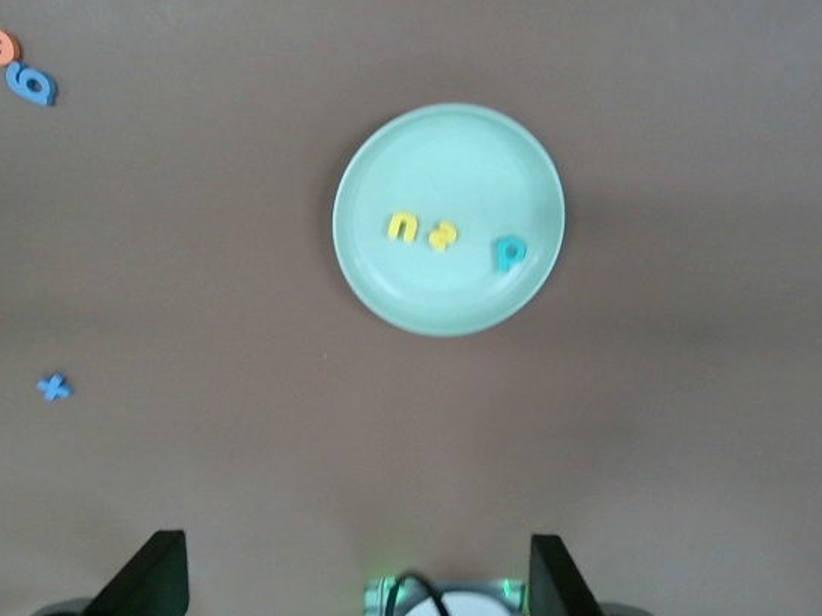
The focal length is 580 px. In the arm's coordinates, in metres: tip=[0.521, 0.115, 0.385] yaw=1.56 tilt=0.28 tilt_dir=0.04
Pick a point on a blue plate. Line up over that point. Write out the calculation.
Blue plate: at (450, 213)
Going straight down, the gripper lands at: (378, 234)
Offset right in the picture ≈ 0.065 m
Offset up in the picture ≈ 0.017 m
Picture right, in the arm's axes = (cos(yaw), sin(yaw)) = (cos(1.56), sin(1.56)) = (0.011, 1.000)
Picture up, in the arm's axes = (-sin(yaw), cos(yaw)) = (-1.000, 0.011)
Move = offset right × picture right + offset up × picture up = 0.065 × (0.011, 1.000) + 0.017 × (-1.000, 0.011) = (-0.016, 0.065) m
New position = tip + move = (0.521, 0.115) + (-0.016, 0.065) = (0.505, 0.180) m
Distance to move = √((-0.016)² + 0.065²) = 0.067 m
Lined up to begin with (within 0.02 m)? 0.067 ≥ 0.02, so no
